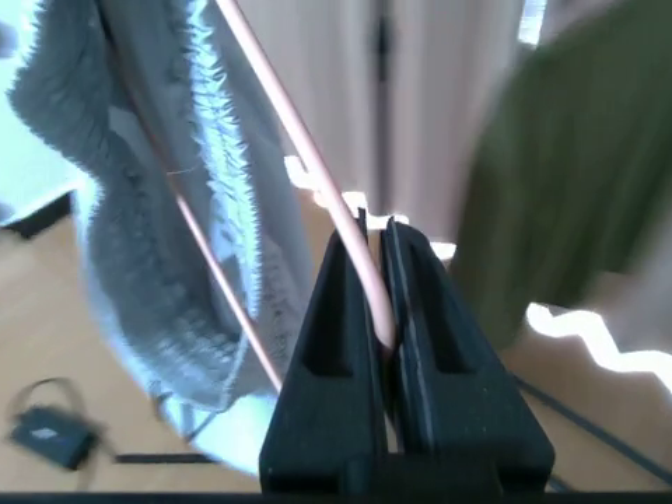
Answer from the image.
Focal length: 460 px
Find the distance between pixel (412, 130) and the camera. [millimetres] Depth: 940mm.
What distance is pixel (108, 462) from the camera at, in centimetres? 112.7cm from the camera.
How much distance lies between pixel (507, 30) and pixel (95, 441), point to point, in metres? It's about 1.295m.
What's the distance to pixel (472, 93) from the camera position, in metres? Looks like 0.801m.
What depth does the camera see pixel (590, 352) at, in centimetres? Estimated at 113.0cm.
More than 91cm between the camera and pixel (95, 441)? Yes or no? Yes
